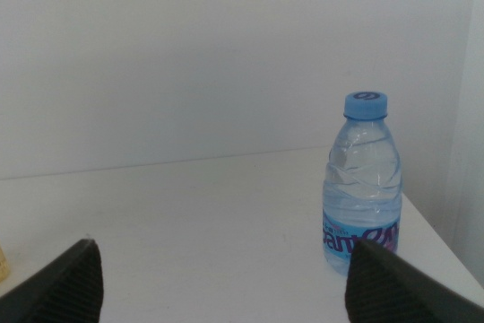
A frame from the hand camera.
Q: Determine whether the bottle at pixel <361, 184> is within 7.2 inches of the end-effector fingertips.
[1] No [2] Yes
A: 1
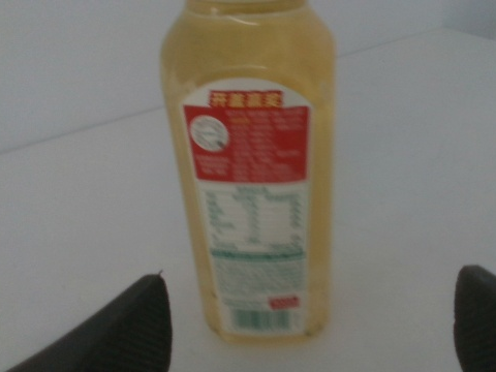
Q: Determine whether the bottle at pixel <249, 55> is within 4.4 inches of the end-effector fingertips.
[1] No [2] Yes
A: 2
